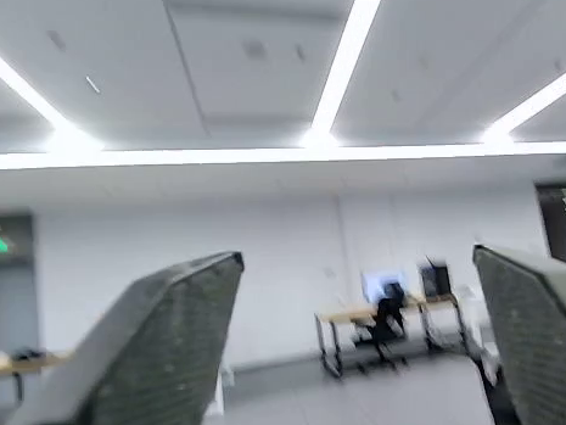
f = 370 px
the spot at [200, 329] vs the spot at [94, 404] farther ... The spot at [200, 329].
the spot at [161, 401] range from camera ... 0.059m.
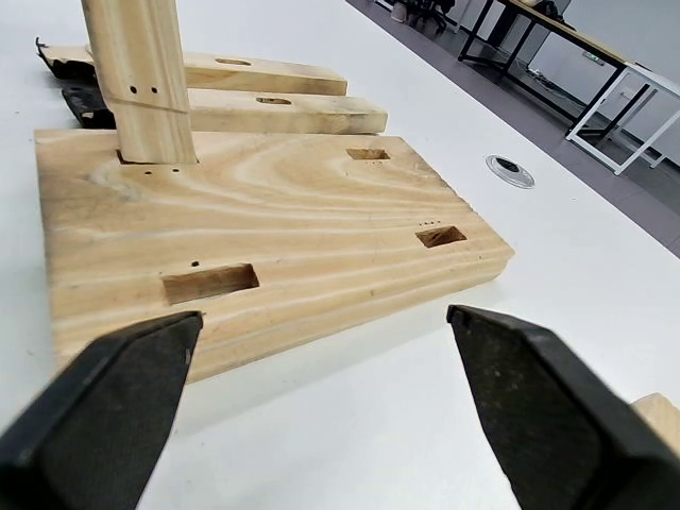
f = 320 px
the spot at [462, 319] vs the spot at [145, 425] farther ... The spot at [462, 319].
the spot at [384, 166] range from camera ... 0.227m.
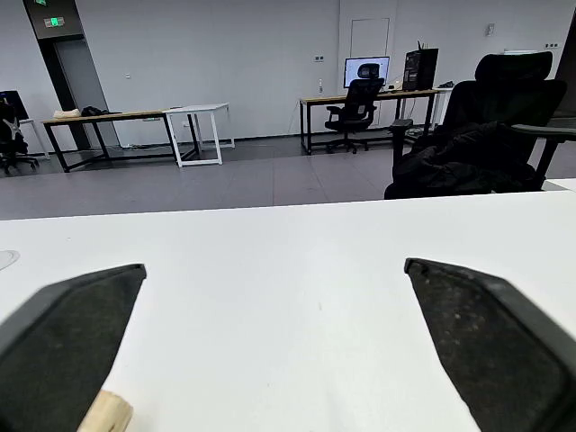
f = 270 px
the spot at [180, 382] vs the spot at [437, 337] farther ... The spot at [180, 382].
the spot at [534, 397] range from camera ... 0.050m.
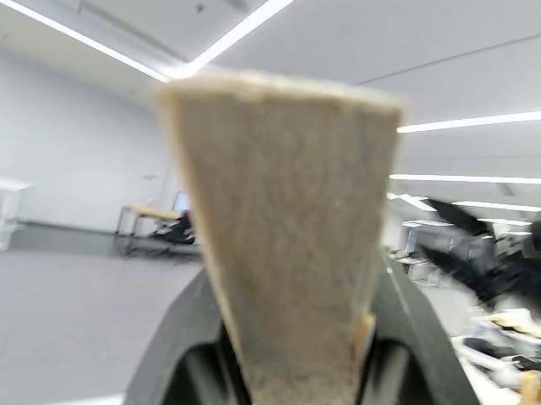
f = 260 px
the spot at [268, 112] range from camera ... 0.042m.
